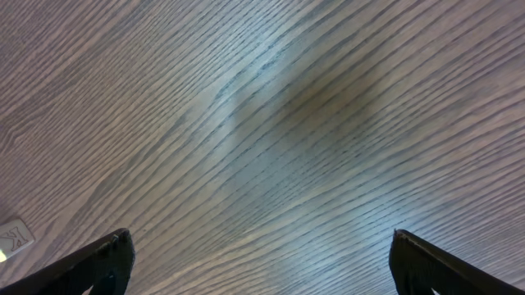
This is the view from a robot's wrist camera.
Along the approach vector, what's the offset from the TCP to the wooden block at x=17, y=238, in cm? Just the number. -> 13
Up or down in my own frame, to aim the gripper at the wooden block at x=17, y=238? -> down
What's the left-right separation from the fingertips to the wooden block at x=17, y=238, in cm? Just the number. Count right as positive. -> -25
